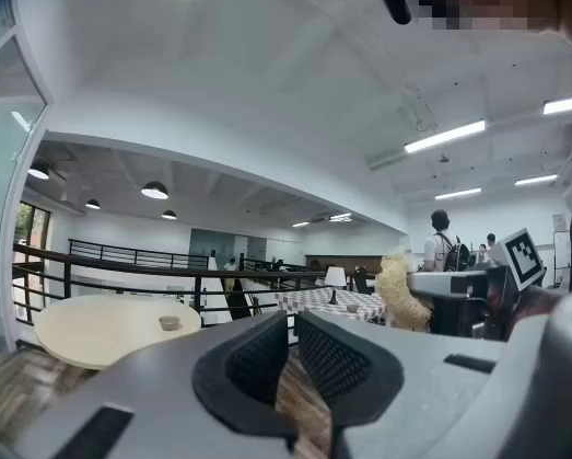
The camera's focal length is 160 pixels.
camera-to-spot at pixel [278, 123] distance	7.5 feet
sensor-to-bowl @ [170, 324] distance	2.3 feet
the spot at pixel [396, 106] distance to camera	6.7 feet
